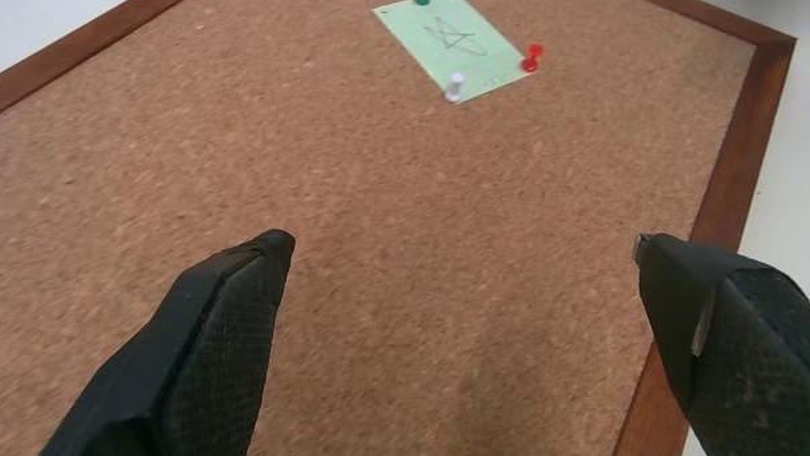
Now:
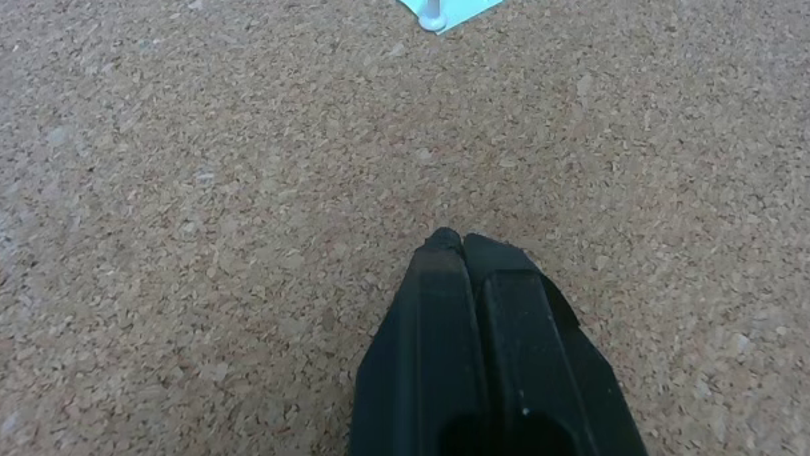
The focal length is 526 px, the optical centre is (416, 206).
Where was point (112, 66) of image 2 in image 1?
[259, 97]
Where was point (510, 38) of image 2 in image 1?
[499, 112]
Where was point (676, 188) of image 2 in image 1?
[577, 212]
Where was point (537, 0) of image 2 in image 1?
[518, 90]
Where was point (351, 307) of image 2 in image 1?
[395, 250]
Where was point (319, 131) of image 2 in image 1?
[382, 154]
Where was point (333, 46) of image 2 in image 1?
[392, 103]
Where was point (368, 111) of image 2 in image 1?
[411, 146]
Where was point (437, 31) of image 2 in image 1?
[455, 102]
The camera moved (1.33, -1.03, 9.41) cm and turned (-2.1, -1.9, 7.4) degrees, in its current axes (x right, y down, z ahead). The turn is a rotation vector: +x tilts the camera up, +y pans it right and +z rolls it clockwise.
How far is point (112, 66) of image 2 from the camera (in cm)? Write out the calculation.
Match in image 1: (259, 97)
Lens distortion: small
With the camera's turn undone = (259, 97) rotated by (2.1, 1.9, -7.4) degrees = (263, 98)
Shift in x = 263 - 112 = 151 px
Pixels from centre = 263 - 416 = -153 px
Depth = (focal length × move right - pixels from centre × move ahead) / shift = (526 × 1.33 - (-153) × 9.41) / 151 = (699.58 - (-1439.73)) / 151 = 2139.31 / 151 = 14.2 cm
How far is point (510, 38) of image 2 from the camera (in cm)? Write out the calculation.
Match in image 1: (499, 112)
Lens distortion: small
With the camera's turn undone = (499, 112) rotated by (2.1, 1.9, -7.4) degrees = (503, 80)
Shift in y = 80 - 38 = 42 px
Pixels from centre = 80 - 206 = -126 px
Depth = (focal length × move down - pixels from centre × move ahead) / shift = (526 × (-1.03) - (-126) × 9.41) / 42 = (-541.78 - (-1185.66)) / 42 = 643.88 / 42 = 15.3 cm
